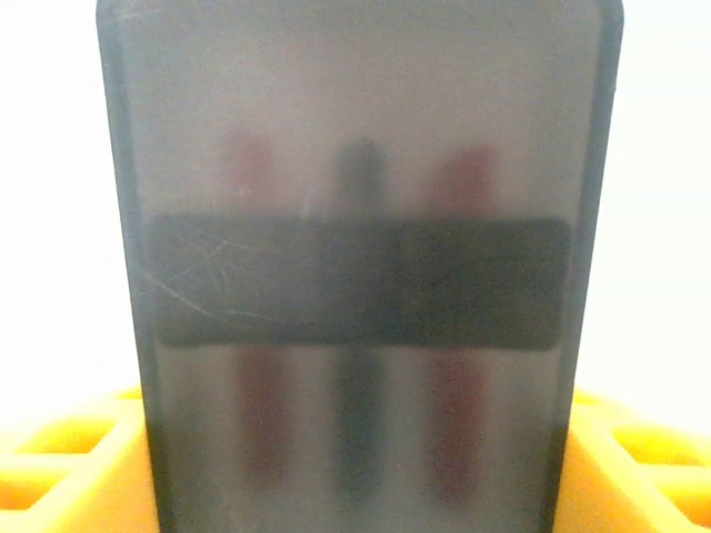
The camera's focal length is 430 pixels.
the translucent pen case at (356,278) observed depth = 57mm.
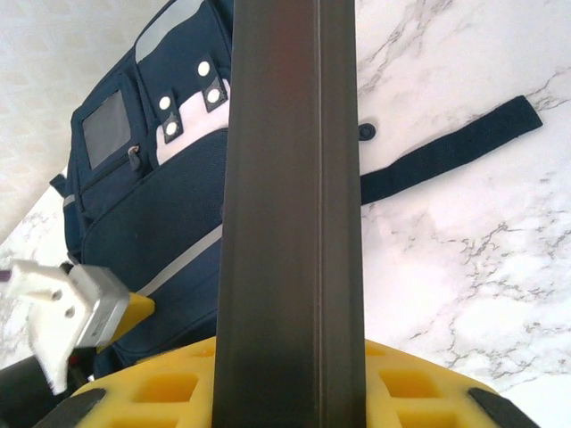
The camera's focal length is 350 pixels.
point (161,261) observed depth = 330mm.
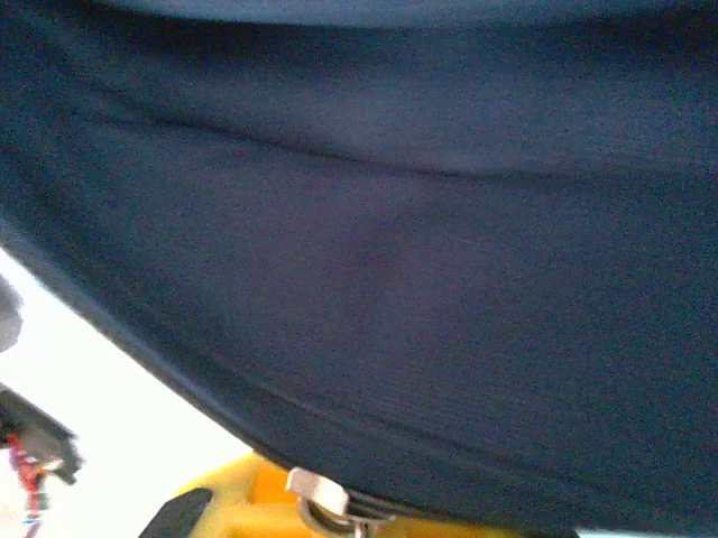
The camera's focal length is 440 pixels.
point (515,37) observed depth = 95mm.
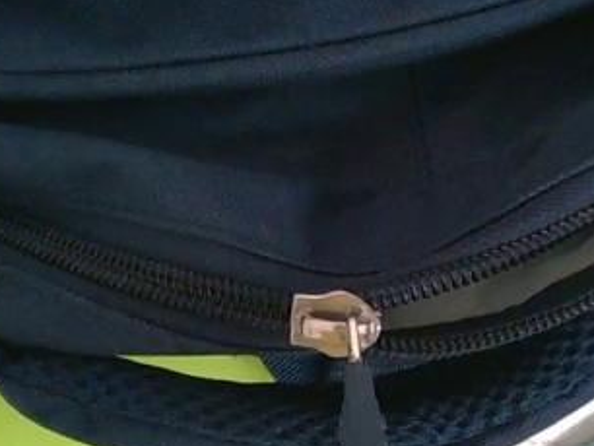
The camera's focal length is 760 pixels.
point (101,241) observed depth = 134mm.
